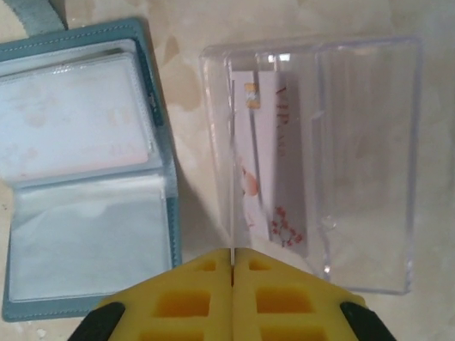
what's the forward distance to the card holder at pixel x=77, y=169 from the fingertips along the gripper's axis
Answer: 3.6 in.
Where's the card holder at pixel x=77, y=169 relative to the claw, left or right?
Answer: Left.
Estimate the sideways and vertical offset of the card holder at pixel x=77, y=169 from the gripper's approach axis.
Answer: Left: 3.4 in, down: 1.0 in.
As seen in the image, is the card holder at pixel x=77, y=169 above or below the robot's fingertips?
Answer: Above.
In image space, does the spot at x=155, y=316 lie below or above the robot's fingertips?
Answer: Below.
